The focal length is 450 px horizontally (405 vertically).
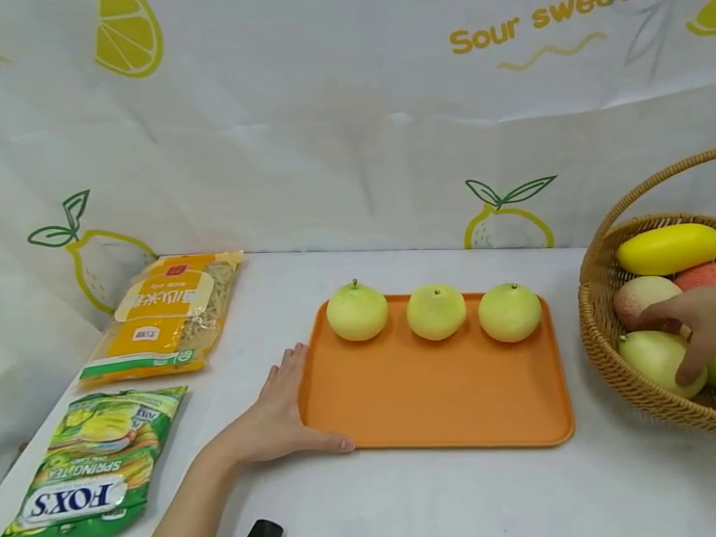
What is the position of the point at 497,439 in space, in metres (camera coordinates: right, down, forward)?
(0.145, 0.197, 0.460)

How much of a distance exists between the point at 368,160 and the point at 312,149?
2.75 inches

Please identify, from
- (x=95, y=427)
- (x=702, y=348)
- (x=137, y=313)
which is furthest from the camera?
(x=137, y=313)

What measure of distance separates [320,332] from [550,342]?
288 mm

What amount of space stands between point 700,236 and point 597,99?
212 mm

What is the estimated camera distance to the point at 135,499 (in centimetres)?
47.6

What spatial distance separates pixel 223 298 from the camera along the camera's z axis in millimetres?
659

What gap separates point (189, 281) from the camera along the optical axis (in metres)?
0.665

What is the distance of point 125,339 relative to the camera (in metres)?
0.616

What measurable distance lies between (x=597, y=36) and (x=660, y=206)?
1.011 feet

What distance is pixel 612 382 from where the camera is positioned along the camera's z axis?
1.303 ft

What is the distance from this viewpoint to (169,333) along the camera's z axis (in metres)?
0.615

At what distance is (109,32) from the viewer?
473mm

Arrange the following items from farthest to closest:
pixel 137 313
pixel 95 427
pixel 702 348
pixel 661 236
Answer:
pixel 137 313
pixel 95 427
pixel 661 236
pixel 702 348

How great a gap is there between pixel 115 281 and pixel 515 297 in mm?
575

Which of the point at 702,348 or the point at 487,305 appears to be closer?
the point at 702,348

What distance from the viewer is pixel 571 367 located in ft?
1.629

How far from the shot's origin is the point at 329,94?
497 millimetres

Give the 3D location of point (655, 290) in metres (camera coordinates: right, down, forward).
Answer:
(0.334, 0.029, 0.461)

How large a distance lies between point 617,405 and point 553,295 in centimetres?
16.3

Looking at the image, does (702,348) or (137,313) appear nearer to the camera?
(702,348)

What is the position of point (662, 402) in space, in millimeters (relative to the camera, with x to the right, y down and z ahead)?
(258, 128, 351)
